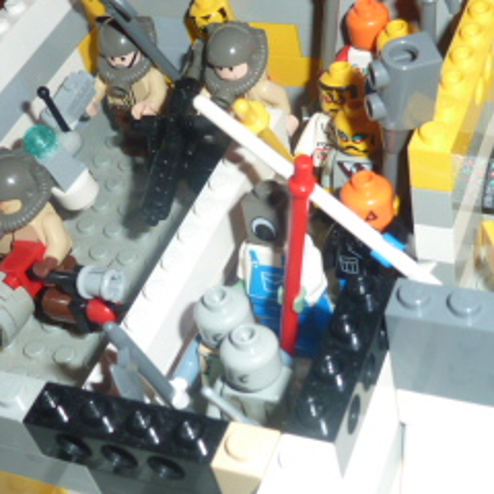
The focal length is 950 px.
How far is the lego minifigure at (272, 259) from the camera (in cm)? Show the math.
Opposite edges: (250, 192), (315, 353)
Real span ≈ 3.7 cm
Apparent span = √((315 - 250)² + (353 - 192)²) = 174 px
Depth = focal length · real span / apparent span = 950 · 3.7 / 174 = 20.2 cm
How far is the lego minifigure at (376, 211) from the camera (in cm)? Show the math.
Opposite edges: (343, 161), (347, 269)
Real span ≈ 2.2 cm
Apparent span = √((347 - 343)² + (269 - 161)²) = 108 px
Depth = focal length · real span / apparent span = 950 · 2.2 / 108 = 19.4 cm
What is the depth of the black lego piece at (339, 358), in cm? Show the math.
Opposite edges: (380, 272), (309, 439)
Real span ≈ 2.8 cm
Apparent span = √((380 - 309)² + (439 - 272)²) = 181 px
Depth = focal length · real span / apparent span = 950 · 2.8 / 181 = 14.7 cm
